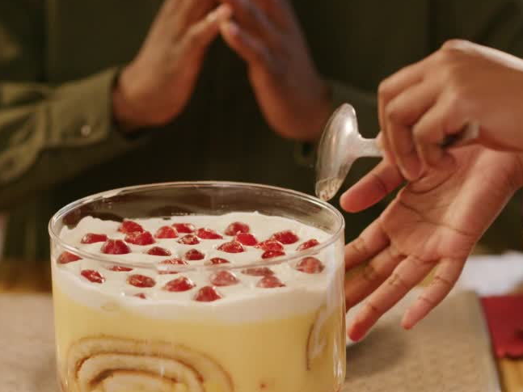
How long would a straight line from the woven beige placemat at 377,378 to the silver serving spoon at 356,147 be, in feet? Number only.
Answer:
0.8
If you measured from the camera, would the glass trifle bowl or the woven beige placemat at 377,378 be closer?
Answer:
glass trifle bowl
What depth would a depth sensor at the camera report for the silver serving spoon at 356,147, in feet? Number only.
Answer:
3.9
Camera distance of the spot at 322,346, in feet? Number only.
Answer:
3.7
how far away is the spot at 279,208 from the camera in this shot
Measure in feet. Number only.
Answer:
4.0
